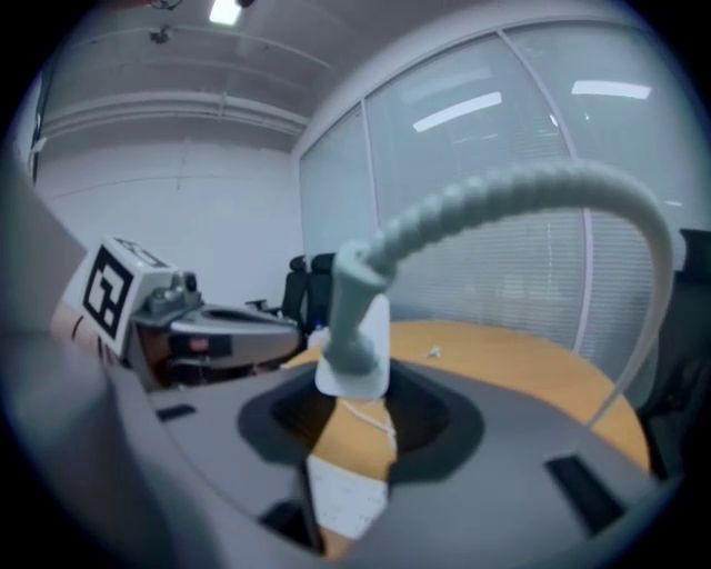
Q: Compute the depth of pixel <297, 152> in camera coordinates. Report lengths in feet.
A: ~5.5 ft
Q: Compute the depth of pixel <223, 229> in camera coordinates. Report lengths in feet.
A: ~4.7 ft
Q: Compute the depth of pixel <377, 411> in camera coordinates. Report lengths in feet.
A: ~1.0 ft
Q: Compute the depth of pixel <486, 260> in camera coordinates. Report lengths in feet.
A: ~2.1 ft
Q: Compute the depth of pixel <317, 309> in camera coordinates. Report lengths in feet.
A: ~4.3 ft
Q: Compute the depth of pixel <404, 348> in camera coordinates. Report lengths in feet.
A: ~1.9 ft
